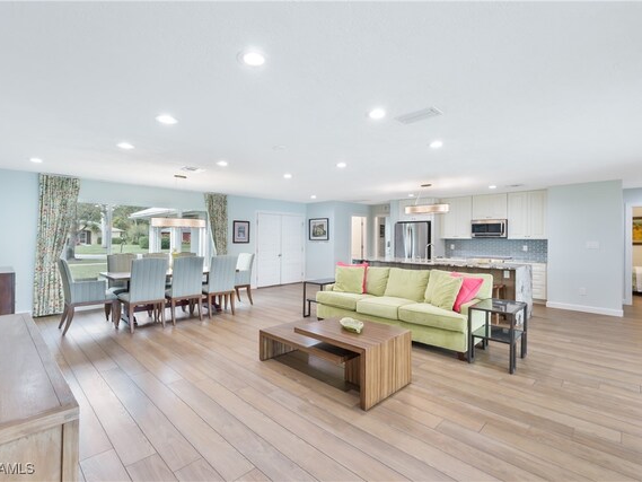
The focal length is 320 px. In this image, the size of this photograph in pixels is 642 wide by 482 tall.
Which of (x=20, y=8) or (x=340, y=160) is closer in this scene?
(x=20, y=8)

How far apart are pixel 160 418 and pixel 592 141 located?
4.77 metres

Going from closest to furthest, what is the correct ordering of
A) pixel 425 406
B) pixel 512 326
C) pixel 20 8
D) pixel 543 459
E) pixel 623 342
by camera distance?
1. pixel 20 8
2. pixel 543 459
3. pixel 425 406
4. pixel 512 326
5. pixel 623 342

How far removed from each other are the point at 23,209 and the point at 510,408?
7.04 m

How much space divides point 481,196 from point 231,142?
20.1 ft

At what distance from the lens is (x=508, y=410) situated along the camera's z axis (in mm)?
2517

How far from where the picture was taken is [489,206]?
7.35 meters

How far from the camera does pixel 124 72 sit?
6.61ft

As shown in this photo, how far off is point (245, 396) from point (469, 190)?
6.12 m

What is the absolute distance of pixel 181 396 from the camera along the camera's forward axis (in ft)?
8.78

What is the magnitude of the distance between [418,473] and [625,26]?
8.36 ft

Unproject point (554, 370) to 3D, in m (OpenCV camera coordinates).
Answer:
(2.33, 1.29, 3.26)

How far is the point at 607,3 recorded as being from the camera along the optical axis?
145cm

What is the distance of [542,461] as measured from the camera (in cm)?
196

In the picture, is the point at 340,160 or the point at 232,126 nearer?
the point at 232,126

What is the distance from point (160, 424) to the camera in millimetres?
2285

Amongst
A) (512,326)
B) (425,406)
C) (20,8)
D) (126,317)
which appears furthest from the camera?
(126,317)

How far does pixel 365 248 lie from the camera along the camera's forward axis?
10566mm

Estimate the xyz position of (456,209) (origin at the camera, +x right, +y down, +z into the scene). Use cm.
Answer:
(327, -76, 787)

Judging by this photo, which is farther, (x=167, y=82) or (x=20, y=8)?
(x=167, y=82)

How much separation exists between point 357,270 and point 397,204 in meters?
4.18

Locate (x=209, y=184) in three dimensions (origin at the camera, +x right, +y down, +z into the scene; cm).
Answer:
(-216, -109, 624)

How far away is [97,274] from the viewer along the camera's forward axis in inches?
233
